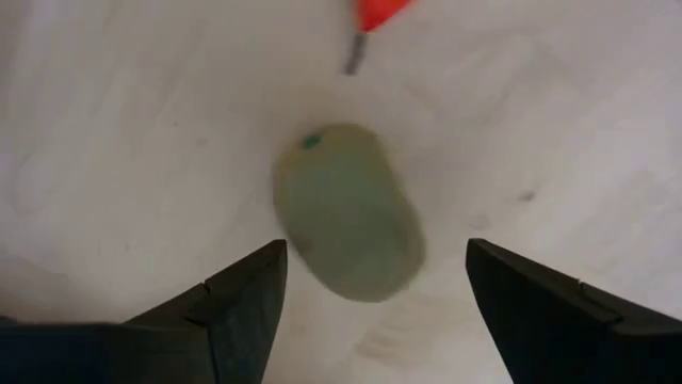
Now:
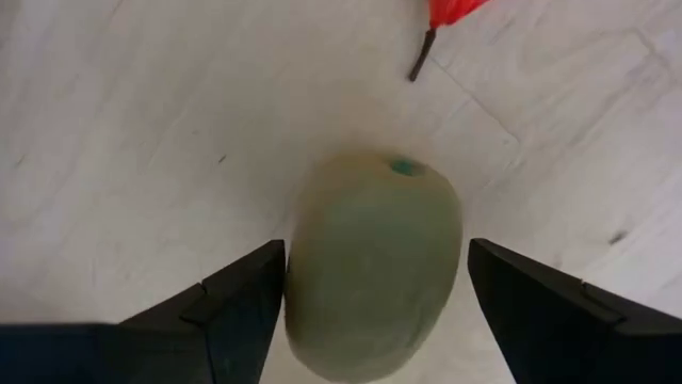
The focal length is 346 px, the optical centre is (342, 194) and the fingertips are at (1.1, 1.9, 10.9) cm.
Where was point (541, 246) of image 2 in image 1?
[468, 205]
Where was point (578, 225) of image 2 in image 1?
[495, 188]
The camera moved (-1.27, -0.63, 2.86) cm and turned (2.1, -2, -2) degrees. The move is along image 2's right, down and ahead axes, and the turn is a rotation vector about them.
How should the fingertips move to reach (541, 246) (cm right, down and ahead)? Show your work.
Same point in image 1: (468, 205)
Lens distortion: small
Without the rotation = (468, 205) rotated by (-2.1, 2, 2) degrees = (481, 223)
Parallax in x = 481 - 541 = -60 px
Pixels from centre = 481 - 342 = 139 px
Depth = (focal length * move right - pixels from centre * move ahead) / parallax = (346 * (-1.27) - 139 * 2.86) / (-60) = (-439.42 - 397.54) / (-60) = -836.96 / (-60) = 13.9 cm
Right of the camera = (x - centre x) * depth / focal length = (541 - 342) * 13.9 / 346 = 8.0 cm
Down from the camera = (y - centre y) * depth / focal length = (246 - 194) * 13.9 / 346 = 2.1 cm
Offset = (right, down, depth) - fingertips = (8.0, 2.1, 13.9) - (1.1, 1.9, 10.9) = (6.9, 0.2, 3.0) cm
Between the fingers? no
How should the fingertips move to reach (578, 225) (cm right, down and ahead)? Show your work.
Same point in image 1: (495, 188)
Lens distortion: small
Without the rotation = (495, 188) rotated by (-2.1, 2, 2) degrees = (510, 206)
Parallax in x = 510 - 578 = -68 px
Pixels from centre = 510 - 342 = 168 px
Depth = (focal length * move right - pixels from centre * move ahead) / parallax = (346 * (-1.27) - 168 * 2.86) / (-68) = (-439.42 - 480.48) / (-68) = -919.9 / (-68) = 13.5 cm
Right of the camera = (x - centre x) * depth / focal length = (578 - 342) * 13.5 / 346 = 9.2 cm
Down from the camera = (y - centre y) * depth / focal length = (225 - 194) * 13.5 / 346 = 1.2 cm
Offset = (right, down, depth) - fingertips = (9.2, 1.2, 13.5) - (1.1, 1.9, 10.9) = (8.1, -0.7, 2.6) cm
Between the fingers? no
